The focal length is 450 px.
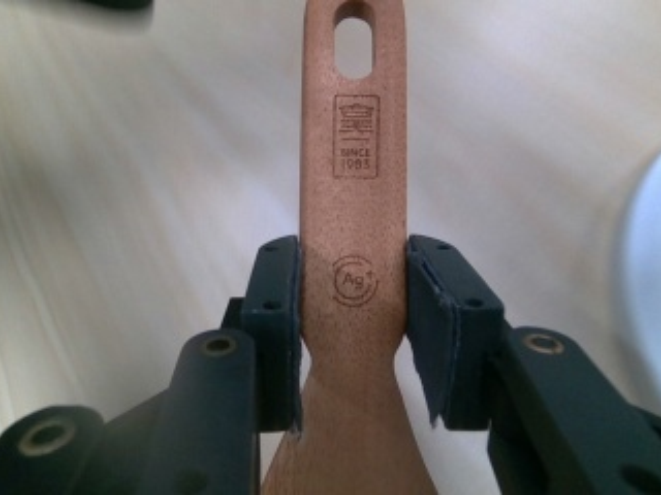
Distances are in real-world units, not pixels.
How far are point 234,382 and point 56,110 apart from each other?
0.848 ft

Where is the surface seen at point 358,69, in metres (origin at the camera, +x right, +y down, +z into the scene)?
(0.015, -0.095, 0.240)

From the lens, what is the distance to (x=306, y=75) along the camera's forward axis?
0.111 m

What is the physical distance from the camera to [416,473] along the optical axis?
88 mm

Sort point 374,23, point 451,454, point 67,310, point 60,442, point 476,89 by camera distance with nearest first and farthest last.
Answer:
point 60,442 → point 374,23 → point 451,454 → point 67,310 → point 476,89

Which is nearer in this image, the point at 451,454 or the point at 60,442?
the point at 60,442

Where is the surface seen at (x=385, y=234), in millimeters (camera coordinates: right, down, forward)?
(12, -3, 99)

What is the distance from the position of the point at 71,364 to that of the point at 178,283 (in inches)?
2.05

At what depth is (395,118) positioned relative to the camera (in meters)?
0.105

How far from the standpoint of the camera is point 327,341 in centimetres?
9.4

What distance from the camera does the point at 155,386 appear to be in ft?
0.544

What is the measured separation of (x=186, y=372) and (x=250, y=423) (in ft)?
0.050

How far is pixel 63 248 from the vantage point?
0.203 meters

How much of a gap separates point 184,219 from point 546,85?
0.183 metres

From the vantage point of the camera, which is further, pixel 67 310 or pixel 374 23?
pixel 67 310

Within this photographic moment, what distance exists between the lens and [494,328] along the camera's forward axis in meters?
0.076

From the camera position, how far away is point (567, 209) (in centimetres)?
18.4

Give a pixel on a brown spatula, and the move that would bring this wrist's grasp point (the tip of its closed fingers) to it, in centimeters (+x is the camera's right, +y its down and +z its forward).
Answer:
(352, 207), offset (0.0, -1.7, -1.2)
